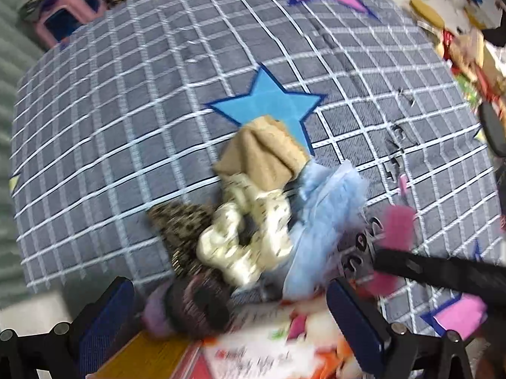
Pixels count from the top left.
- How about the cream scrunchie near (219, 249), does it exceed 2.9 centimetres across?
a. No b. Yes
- b. Yes
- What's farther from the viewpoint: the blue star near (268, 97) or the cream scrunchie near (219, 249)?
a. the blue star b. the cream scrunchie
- a. the blue star
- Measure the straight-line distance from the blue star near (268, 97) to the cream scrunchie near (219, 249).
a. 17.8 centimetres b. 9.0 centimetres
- a. 17.8 centimetres
